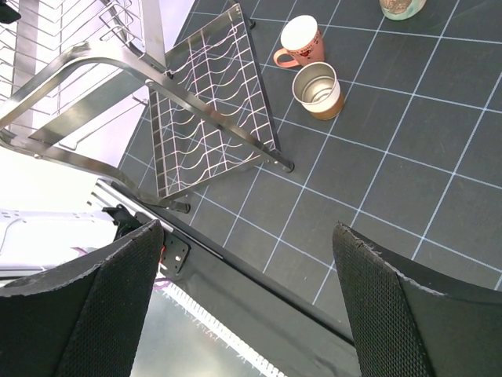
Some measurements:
[request] Is the salmon-pink mug at (302, 42)'s width under 30 mm? Format: JSON
[reply] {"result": false}
[request] The handle at (286, 64) — depth in millimeters? Format: JSON
[reply] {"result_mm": 628}
[request] For this image, determine the depth of the salmon-pink mug at (302, 42). Measure in millimeters. Format: JSON
[reply] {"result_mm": 548}
